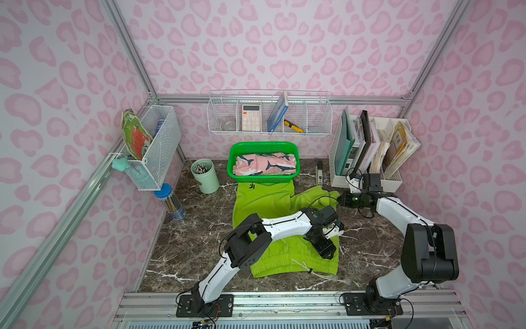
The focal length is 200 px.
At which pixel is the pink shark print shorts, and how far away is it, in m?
(276, 163), 1.006 m
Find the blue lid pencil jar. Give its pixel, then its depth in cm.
(172, 203), 88.3 cm
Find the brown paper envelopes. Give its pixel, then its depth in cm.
(403, 144), 92.5 cm
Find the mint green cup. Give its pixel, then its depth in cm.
(204, 171), 94.7 cm
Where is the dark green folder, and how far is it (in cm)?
(346, 144), 87.9 cm
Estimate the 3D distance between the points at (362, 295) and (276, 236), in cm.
48.0
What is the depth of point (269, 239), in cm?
52.6
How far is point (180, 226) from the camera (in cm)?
96.1
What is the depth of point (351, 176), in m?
0.879
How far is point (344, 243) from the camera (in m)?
0.901
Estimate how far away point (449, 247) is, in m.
0.458
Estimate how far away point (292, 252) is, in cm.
85.9
